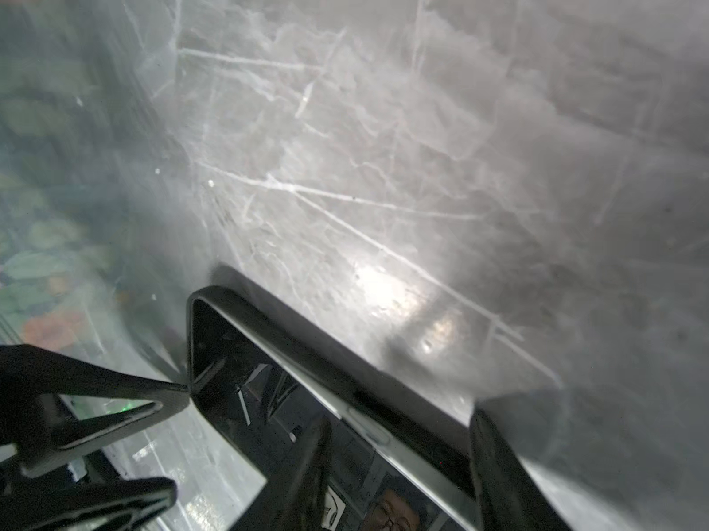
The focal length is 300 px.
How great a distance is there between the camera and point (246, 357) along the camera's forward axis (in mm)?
153

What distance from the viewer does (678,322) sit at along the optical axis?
5.7 cm

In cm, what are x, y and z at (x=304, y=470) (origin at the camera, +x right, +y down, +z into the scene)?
(-1.1, 4.5, 7.3)

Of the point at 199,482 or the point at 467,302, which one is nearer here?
the point at 467,302

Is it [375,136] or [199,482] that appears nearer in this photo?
[375,136]

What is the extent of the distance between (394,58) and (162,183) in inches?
5.05

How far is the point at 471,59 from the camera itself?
0.07 meters

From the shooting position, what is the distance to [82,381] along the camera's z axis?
0.17 metres

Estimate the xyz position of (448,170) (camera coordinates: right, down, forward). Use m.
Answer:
(0.026, -0.024, 0.077)

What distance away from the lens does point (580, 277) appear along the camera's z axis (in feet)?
0.22

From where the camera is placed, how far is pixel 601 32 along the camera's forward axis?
0.173ft

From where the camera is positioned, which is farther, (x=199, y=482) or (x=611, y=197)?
(x=199, y=482)

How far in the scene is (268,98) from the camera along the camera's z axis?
0.10m

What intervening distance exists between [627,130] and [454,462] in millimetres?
99

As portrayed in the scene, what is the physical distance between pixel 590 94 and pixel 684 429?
3.03 inches

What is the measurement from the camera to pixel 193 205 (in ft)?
0.48

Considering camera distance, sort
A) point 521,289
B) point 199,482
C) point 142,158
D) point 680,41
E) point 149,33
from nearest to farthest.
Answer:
point 680,41 < point 521,289 < point 149,33 < point 142,158 < point 199,482

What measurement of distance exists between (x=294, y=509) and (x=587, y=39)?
0.359ft

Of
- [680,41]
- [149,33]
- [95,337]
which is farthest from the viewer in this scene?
[95,337]

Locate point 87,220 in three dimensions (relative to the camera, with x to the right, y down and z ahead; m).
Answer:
(-0.167, -0.028, 0.214)

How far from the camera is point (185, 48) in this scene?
0.400ft

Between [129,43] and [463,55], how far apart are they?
14.8 cm
